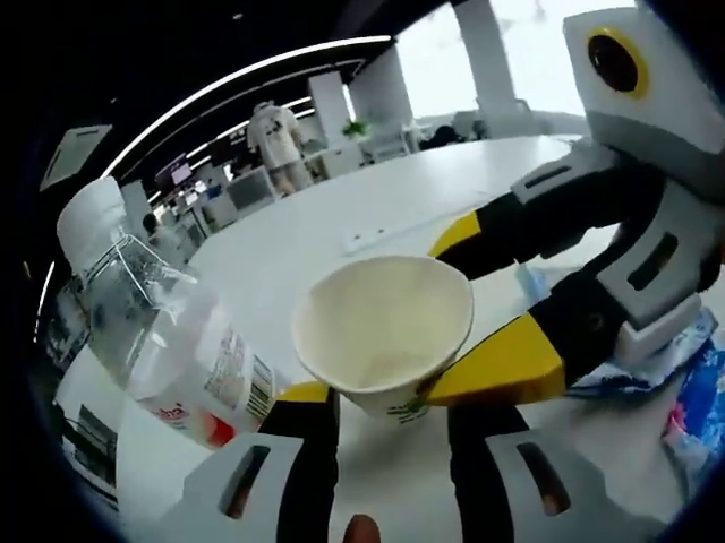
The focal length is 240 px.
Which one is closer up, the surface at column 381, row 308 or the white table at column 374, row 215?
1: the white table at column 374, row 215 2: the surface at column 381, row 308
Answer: 2: the surface at column 381, row 308
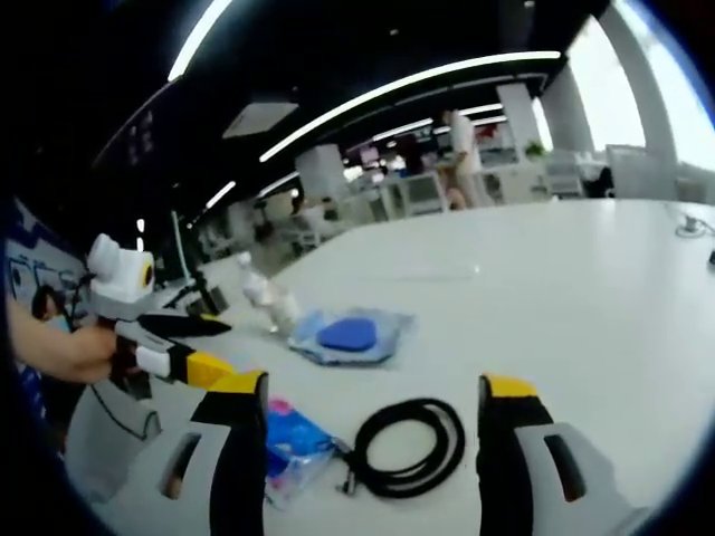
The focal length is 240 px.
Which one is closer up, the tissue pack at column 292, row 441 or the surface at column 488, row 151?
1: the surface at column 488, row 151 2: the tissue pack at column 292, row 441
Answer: 2: the tissue pack at column 292, row 441
